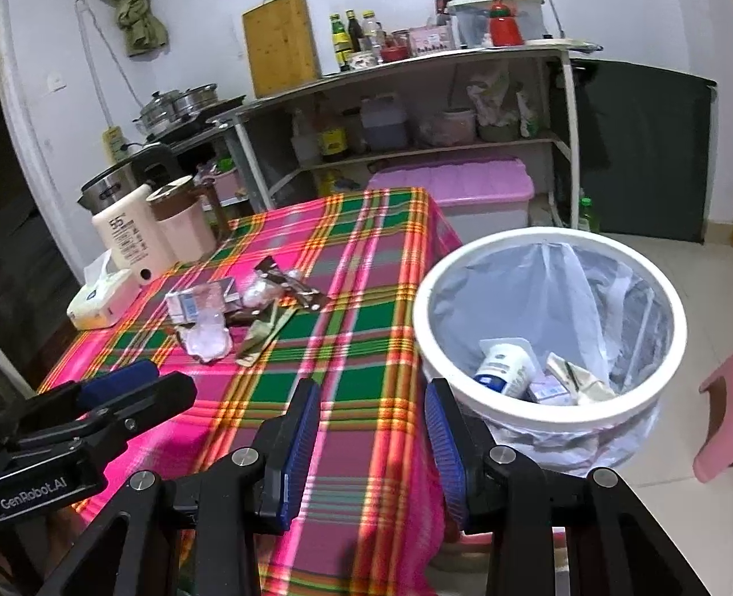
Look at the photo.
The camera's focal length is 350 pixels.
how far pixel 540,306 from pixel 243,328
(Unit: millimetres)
About 329 millimetres.
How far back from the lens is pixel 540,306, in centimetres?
Depth: 36.6 centimetres.
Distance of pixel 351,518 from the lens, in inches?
The depth is 6.9 inches.
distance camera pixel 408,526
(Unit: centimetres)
17.7 centimetres or so.
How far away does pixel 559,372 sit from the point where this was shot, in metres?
0.334 metres, roughly.
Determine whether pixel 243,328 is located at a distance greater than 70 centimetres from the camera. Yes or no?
No
